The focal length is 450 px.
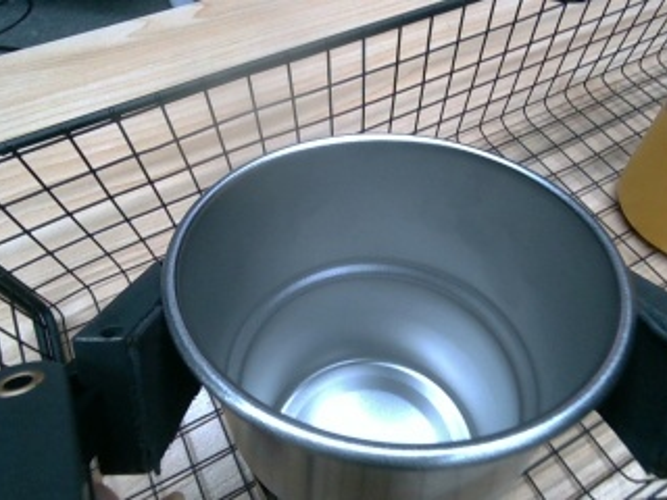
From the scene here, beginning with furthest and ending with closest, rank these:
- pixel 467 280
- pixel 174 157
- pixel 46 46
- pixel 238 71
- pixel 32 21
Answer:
1. pixel 32 21
2. pixel 46 46
3. pixel 174 157
4. pixel 238 71
5. pixel 467 280

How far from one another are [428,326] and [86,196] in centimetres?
16.2

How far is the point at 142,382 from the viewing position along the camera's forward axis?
0.067 m

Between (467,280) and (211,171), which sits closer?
(467,280)

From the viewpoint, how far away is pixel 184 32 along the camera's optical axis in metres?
0.262

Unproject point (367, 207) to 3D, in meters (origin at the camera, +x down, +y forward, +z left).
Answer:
(-0.010, 0.106, -0.008)

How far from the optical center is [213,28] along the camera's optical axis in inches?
10.40

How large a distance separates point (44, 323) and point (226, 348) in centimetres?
11.2

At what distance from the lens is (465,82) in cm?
23.6

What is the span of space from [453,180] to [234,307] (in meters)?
0.054

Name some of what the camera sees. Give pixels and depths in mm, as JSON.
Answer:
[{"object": "steel cup", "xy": [394, 313], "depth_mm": 129}]

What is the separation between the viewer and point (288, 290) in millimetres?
114

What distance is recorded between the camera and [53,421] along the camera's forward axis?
54 mm

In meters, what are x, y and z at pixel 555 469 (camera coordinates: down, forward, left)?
(0.070, 0.142, -0.070)

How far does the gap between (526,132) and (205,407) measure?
185 millimetres

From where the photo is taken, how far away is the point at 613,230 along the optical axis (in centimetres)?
18.5

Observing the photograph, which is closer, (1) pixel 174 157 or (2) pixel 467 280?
(2) pixel 467 280

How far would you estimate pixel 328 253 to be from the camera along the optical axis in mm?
114
